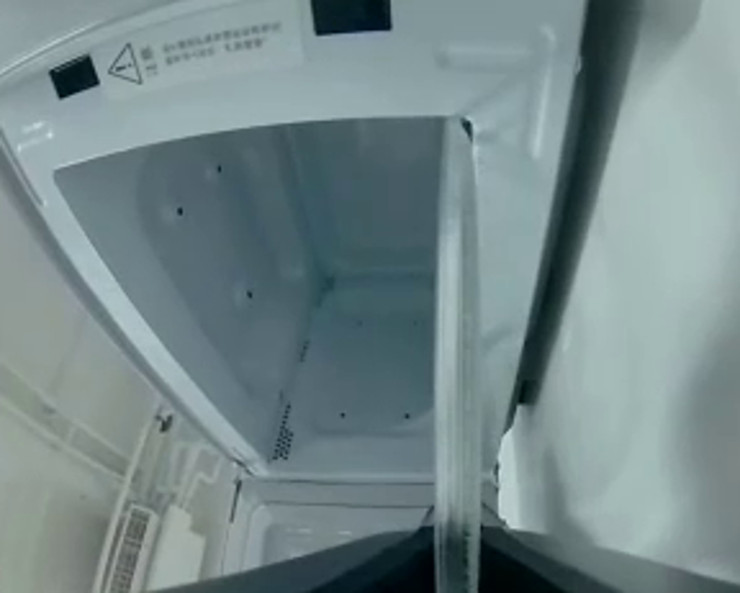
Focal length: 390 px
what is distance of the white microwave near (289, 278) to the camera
The white microwave near (289, 278) has a depth from the camera of 44.6 cm.
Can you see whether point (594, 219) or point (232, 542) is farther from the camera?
Of point (594, 219) and point (232, 542), the one sitting further away is point (232, 542).
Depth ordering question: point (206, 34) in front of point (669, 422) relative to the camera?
No
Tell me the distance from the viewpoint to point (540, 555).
The range from the camera to point (540, 555) is 7.4 cm.
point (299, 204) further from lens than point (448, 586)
Yes
